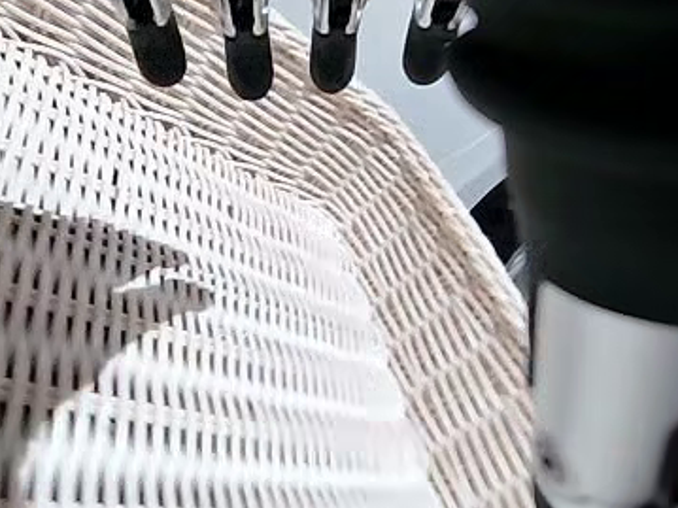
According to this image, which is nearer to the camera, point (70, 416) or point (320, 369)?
point (70, 416)

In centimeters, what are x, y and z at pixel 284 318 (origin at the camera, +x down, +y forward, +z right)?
(2.5, 22.8, -2.2)

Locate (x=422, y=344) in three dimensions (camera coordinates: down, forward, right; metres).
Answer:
(0.040, 0.271, 0.036)

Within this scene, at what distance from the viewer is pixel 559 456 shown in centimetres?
7.8

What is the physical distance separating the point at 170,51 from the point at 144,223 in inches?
2.99

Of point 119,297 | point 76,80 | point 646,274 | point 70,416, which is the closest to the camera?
point 646,274

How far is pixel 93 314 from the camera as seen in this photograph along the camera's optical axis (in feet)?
0.520

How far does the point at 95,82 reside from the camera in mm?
226

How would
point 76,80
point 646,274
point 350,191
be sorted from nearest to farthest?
point 646,274
point 76,80
point 350,191

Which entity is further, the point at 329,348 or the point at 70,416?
the point at 329,348

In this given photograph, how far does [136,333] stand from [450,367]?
0.473ft

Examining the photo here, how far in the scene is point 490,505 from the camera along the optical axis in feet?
0.745

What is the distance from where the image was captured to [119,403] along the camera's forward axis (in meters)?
0.147

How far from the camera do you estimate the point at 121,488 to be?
0.134m

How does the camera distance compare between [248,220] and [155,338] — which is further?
[248,220]

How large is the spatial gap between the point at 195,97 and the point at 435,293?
0.141 metres

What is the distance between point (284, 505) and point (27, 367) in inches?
3.25

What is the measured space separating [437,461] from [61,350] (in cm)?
15.7

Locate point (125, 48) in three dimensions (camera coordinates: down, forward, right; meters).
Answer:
(-0.083, 0.227, -0.085)

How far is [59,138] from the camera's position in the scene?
0.191 m

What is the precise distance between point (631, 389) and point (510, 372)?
192 millimetres

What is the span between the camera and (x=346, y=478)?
19.9 centimetres

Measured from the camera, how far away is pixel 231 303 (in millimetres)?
210
